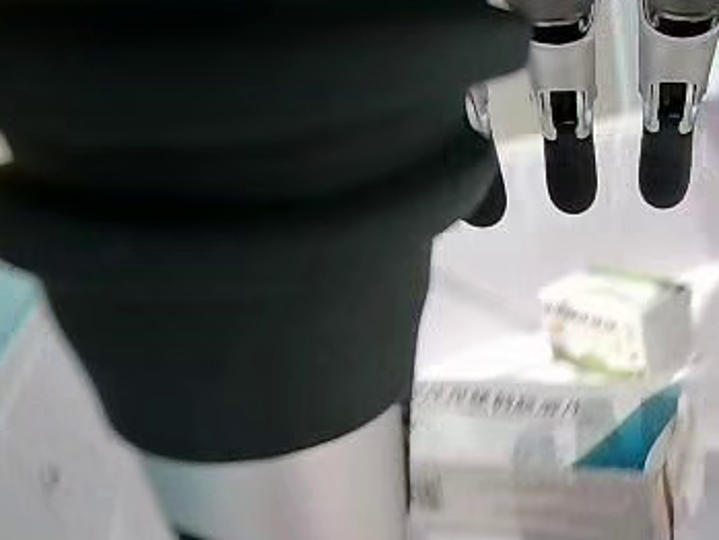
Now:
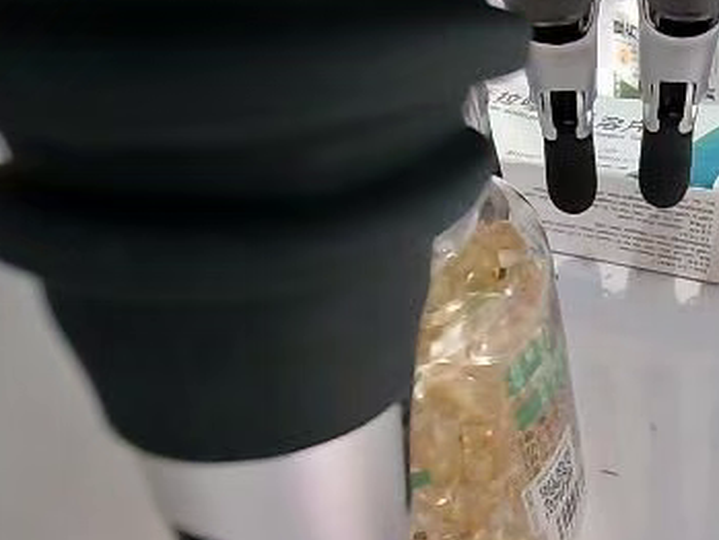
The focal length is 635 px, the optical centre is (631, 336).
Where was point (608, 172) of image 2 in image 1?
[550, 463]
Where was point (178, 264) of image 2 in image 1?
on the gripper
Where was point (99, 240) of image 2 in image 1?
on the gripper
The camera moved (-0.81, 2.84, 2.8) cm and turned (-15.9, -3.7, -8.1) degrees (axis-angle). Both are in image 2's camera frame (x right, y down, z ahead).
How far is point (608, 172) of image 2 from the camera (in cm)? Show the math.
In image 1: (550, 463)
Lens distortion: small
Without the rotation = (550, 463) rotated by (15.9, 3.7, 8.1) degrees = (588, 276)
Parallax in y = 276 - 172 = 104 px
Pixels from centre = 276 - 336 = -60 px
Depth = (focal length · move down - pixels from centre · move ahead) / parallax = (635 · 2.84 - (-60) · 2.8) / 104 = (1803.4 - (-168)) / 104 = 1971.4 / 104 = 19.0 cm
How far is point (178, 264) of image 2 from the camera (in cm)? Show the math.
In image 1: it moves with the camera, so can't triangulate
Estimated depth ≈ 4.5 cm
